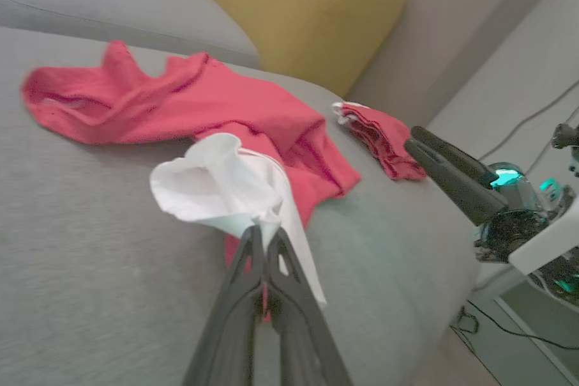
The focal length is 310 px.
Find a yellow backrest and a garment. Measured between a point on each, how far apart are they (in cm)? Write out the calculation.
Yellow backrest: at (316, 13), depth ≈ 72.0 cm
Garment: at (383, 133), depth ≈ 44.5 cm
Offset in the image plane ≈ 35.4 cm
Depth offset = 72.0 - 44.5 = 27.5 cm
Straight-line distance = sqrt(offset in the image plane^2 + depth offset^2) = sqrt(35.4^2 + 27.5^2) = 44.8 cm
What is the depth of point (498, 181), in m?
0.26
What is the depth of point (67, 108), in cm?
22.2
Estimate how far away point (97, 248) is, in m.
0.18
